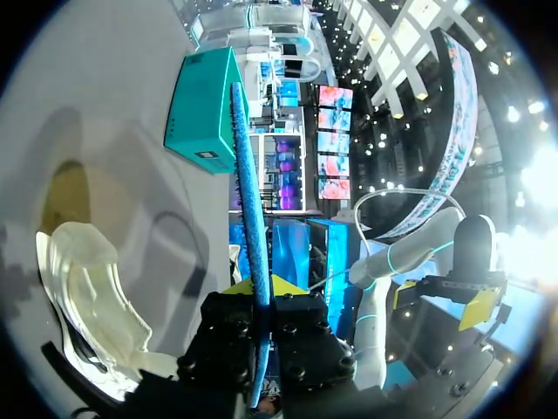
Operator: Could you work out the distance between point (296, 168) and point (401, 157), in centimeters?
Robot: Close to 367.1 cm.
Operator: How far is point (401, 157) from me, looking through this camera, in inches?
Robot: Depth: 174.9 in.
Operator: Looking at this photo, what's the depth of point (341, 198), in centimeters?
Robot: Depth: 653.2 cm.
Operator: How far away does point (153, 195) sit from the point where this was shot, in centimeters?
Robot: It's roughly 33.2 cm from the lens.
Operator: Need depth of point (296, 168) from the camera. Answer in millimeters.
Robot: It's roughly 6517 mm from the lens.
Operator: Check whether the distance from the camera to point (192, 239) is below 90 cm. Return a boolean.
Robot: true
